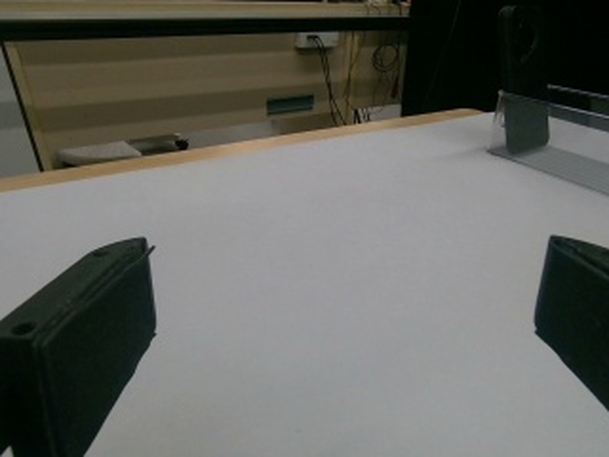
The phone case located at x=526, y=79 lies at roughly 19 in from the camera.
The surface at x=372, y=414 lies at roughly 7 in from the camera.
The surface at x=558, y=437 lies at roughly 7 in from the camera.
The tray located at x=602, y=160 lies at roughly 16 in from the camera.
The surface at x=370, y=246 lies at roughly 12 in from the camera.
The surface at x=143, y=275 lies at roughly 3 in from the camera.
